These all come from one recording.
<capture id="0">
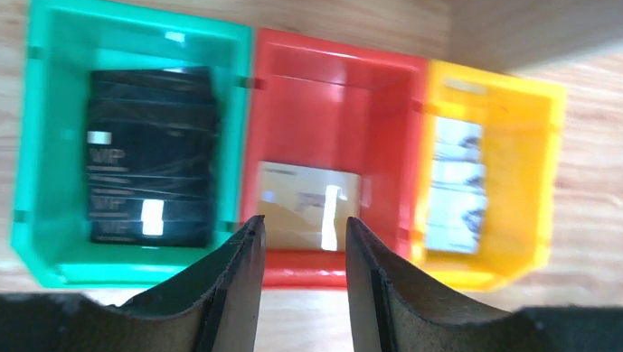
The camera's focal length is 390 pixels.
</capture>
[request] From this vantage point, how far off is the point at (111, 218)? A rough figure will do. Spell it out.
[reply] Twenty-eight centimetres.
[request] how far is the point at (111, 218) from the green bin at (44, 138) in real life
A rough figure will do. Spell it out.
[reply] Eight centimetres.
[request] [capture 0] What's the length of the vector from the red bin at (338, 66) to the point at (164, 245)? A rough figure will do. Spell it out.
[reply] Eighteen centimetres.
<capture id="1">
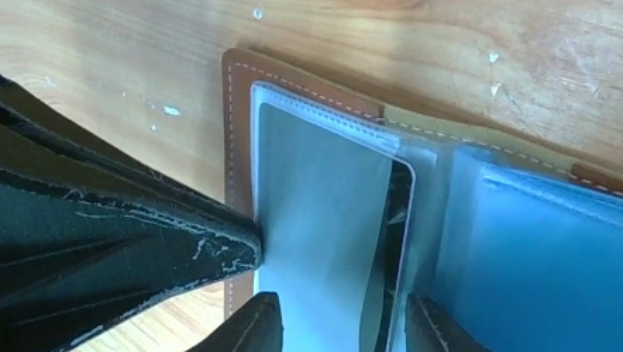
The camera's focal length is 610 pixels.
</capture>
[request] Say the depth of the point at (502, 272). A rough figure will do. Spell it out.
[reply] Twelve centimetres.
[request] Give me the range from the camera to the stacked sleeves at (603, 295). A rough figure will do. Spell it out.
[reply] Eleven centimetres.
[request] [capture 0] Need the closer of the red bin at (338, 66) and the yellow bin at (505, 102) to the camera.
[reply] The red bin.
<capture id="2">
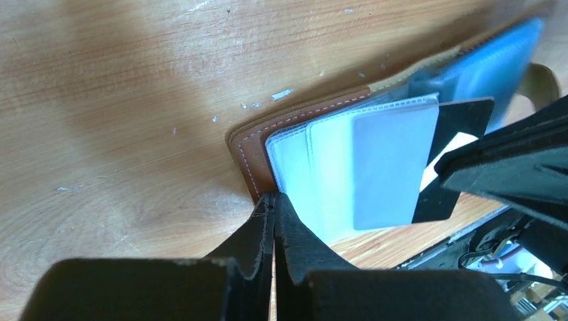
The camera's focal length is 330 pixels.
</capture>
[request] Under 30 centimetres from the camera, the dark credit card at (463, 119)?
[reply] Yes.
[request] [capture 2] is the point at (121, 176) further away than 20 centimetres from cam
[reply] No.
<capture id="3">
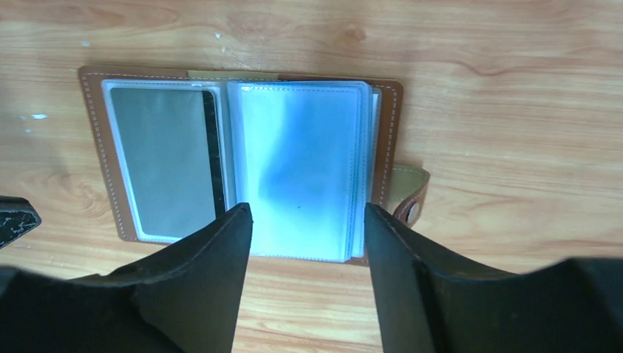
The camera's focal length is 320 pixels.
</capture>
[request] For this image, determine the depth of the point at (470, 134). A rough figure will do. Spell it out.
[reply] Fifteen centimetres.
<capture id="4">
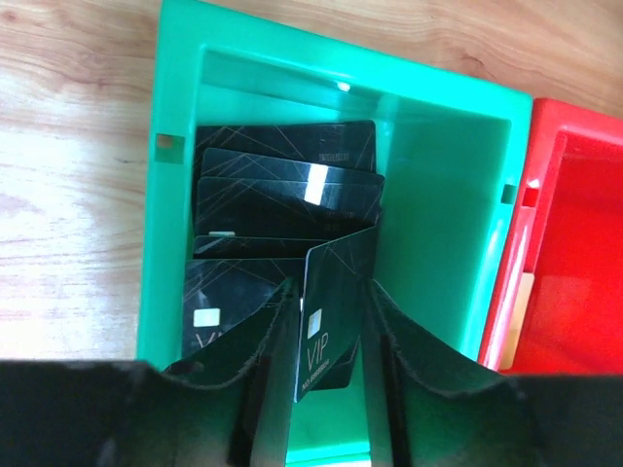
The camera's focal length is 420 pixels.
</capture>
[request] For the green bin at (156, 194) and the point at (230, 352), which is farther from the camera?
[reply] The green bin at (156, 194).
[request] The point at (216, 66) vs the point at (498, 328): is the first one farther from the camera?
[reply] No.
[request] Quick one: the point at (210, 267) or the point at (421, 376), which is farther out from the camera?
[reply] The point at (210, 267).
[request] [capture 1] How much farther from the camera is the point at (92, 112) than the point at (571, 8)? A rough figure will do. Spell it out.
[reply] Thirteen centimetres.
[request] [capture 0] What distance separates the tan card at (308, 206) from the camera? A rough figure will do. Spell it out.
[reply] Thirty-three centimetres.
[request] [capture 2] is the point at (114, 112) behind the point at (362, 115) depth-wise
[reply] No.
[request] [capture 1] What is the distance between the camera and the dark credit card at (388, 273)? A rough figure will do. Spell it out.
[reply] Fourteen centimetres.
